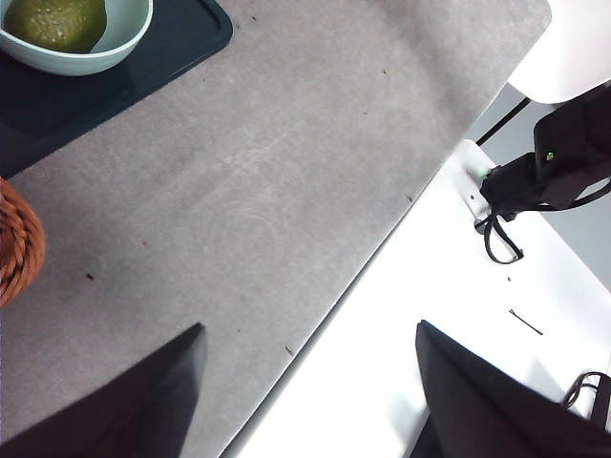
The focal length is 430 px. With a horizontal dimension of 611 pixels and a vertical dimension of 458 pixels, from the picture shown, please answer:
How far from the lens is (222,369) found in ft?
1.053

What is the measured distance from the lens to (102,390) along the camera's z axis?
0.086m

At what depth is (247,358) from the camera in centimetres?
33.2

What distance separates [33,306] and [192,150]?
163 millimetres

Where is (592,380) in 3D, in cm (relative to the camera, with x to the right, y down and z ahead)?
(33.1, 17.9, 51.4)

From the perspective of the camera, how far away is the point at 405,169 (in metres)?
0.478

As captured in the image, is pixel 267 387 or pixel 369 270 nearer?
pixel 267 387

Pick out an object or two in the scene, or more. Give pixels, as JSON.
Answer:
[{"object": "bowl", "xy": [111, 50]}]

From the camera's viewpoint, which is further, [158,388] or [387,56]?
[387,56]

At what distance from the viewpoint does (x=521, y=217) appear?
54.8 centimetres

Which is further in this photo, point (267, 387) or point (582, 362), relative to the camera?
point (582, 362)

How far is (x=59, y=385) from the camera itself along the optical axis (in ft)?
0.892

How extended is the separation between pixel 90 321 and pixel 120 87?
0.186 m

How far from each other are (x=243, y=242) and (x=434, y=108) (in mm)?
316

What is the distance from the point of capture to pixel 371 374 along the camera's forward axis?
380mm

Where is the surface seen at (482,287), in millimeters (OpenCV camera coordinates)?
(186, 64, 476)

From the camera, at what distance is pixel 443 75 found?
0.565 metres

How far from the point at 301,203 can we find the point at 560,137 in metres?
0.249
